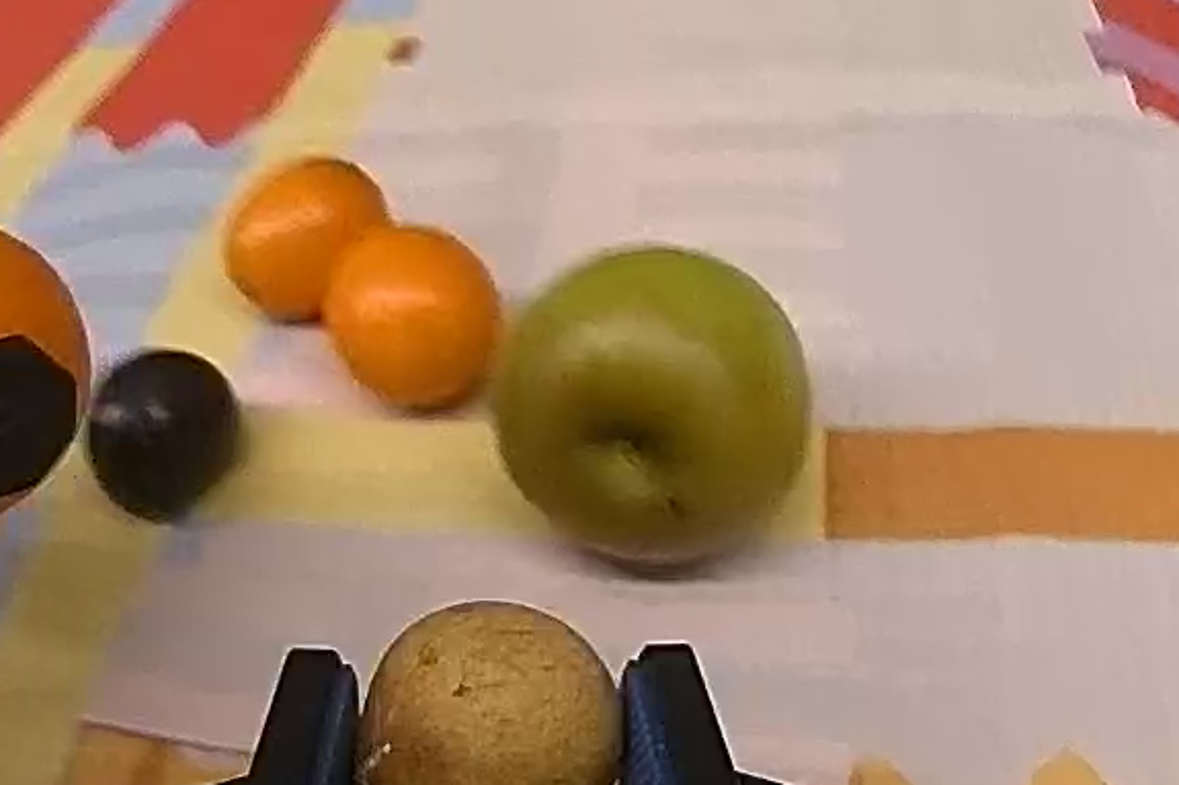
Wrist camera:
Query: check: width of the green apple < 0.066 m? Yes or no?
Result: Yes
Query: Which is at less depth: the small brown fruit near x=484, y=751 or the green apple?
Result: The small brown fruit is closer to the camera.
